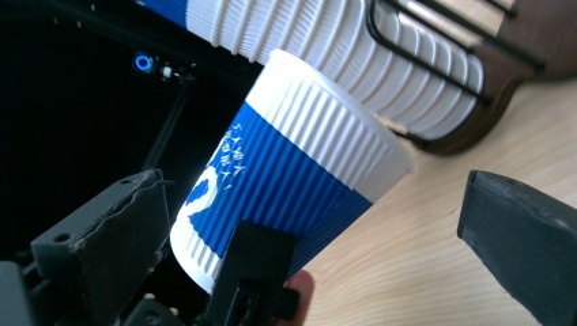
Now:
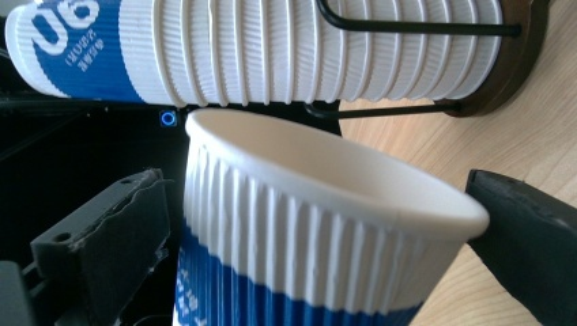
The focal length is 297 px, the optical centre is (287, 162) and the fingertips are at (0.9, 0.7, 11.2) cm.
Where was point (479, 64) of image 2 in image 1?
[456, 114]
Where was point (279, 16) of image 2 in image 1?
[332, 10]
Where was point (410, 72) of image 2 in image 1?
[406, 100]
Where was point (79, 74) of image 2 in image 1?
out of view
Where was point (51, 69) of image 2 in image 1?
out of view
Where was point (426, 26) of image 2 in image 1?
[433, 68]
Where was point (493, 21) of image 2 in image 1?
[475, 88]
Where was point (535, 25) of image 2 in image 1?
[500, 104]
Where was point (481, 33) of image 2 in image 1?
[466, 91]
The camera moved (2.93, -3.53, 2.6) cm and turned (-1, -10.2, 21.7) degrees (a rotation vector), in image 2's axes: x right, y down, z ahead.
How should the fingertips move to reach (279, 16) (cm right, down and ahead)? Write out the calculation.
Match in image 1: (332, 10)
Lens distortion: small
Without the rotation = (332, 10) rotated by (1, 10.2, -21.7) degrees = (324, -17)
Shift in x = 324 - 279 = 45 px
Pixels from centre = 324 - 287 = 37 px
Depth = (focal length * move right - pixels from centre * move ahead) / shift = (297 * 2.93 - 37 * 2.6) / 45 = (870.21 - 96.2) / 45 = 774.01 / 45 = 17.2 cm
Right of the camera = (x - centre x) * depth / focal length = (279 - 287) * 17.2 / 297 = -0.5 cm
Down from the camera = (y - centre y) * depth / focal length = (16 - 162) * 17.2 / 297 = -8.5 cm
From the fingertips = (right, down, depth) - fingertips = (-0.5, -8.5, 17.2) - (0.9, 0.7, 11.2) = (-1.4, -9.2, 6.0) cm
Would the fingertips close on that exact spot? no
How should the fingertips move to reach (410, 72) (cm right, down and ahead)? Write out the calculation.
Match in image 1: (406, 100)
Lens distortion: small
Without the rotation = (406, 100) rotated by (1, 10.2, -21.7) degrees = (436, 35)
Shift in y = 35 - 72 = -37 px
Pixels from centre = 35 - 162 = -127 px
Depth = (focal length * move down - pixels from centre * move ahead) / shift = (297 * (-3.53) - (-127) * 2.6) / (-37) = (-1048.41 - (-330.2)) / (-37) = -718.21 / (-37) = 19.4 cm
Right of the camera = (x - centre x) * depth / focal length = (410 - 287) * 19.4 / 297 = 8.0 cm
Down from the camera = (y - centre y) * depth / focal length = (72 - 162) * 19.4 / 297 = -5.9 cm
From the fingertips = (right, down, depth) - fingertips = (8.0, -5.9, 19.4) - (0.9, 0.7, 11.2) = (7.1, -6.6, 8.2) cm
Would the fingertips close on that exact spot? no
